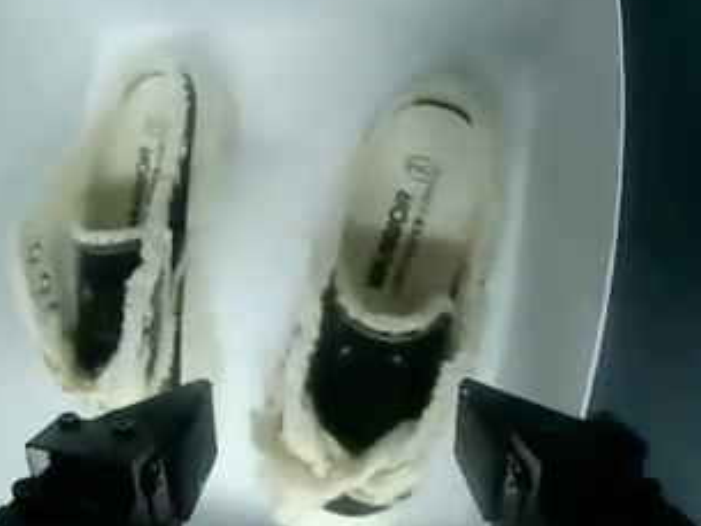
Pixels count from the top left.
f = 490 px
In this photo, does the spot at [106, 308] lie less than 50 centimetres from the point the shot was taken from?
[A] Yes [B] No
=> [A]
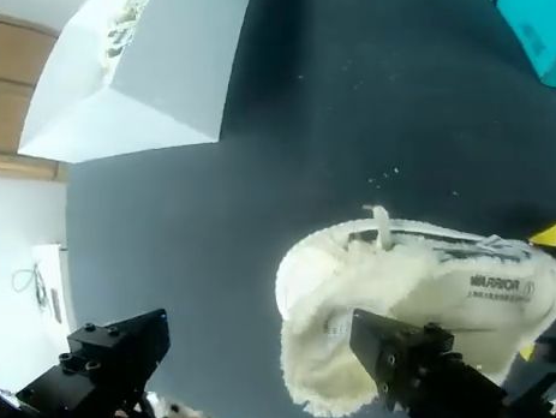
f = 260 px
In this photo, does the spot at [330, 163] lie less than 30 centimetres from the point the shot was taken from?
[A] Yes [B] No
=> [A]
